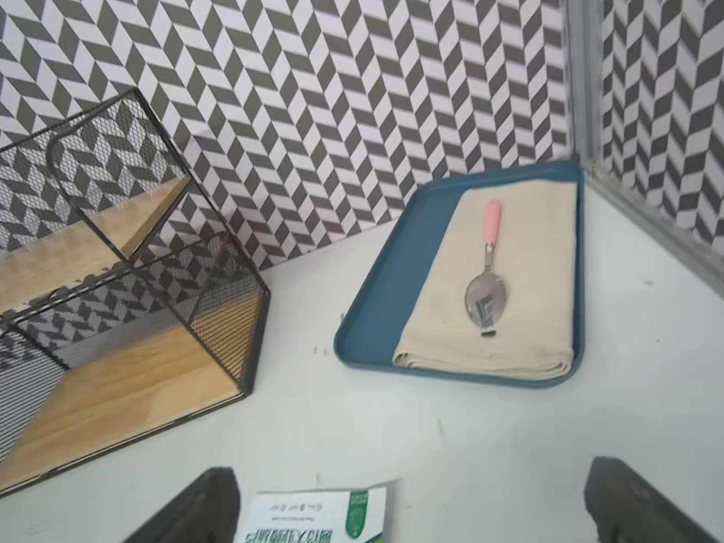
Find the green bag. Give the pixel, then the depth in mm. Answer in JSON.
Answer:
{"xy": [313, 531], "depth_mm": 248}

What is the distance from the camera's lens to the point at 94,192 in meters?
0.448

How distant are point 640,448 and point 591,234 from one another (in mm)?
209

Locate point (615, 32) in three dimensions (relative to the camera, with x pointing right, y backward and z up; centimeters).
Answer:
(27.3, -37.7, 24.1)

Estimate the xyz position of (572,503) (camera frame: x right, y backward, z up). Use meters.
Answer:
(0.121, -0.210, -0.124)

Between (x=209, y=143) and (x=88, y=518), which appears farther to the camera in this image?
(x=209, y=143)

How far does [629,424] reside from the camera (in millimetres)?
228

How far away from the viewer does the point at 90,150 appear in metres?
0.418

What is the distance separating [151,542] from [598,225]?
0.421 meters

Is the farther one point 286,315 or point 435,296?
point 286,315

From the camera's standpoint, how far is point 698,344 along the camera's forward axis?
25.2 centimetres

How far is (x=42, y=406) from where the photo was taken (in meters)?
0.446

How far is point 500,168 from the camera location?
0.472 metres

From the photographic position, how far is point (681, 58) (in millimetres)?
308

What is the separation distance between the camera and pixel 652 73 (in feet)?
1.134

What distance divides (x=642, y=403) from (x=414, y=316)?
0.174 m

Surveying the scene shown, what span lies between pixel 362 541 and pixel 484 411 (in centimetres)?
11.4

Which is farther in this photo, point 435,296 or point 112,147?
point 112,147
